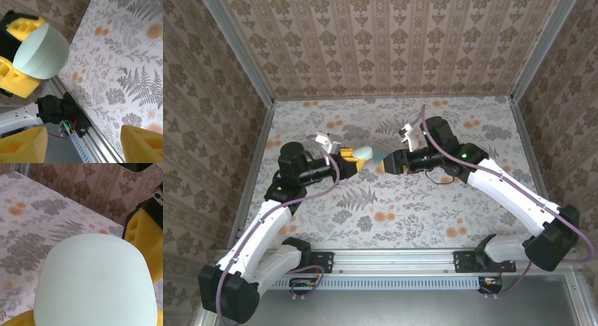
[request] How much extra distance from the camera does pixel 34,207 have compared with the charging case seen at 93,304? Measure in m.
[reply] Pixel 34,207 sits 0.640 meters further back.
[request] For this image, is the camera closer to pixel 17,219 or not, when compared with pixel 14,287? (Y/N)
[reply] N
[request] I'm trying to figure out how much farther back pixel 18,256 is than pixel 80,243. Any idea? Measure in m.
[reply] Around 0.432 meters deeper.
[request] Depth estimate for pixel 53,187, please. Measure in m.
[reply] I'd say 0.916 meters.
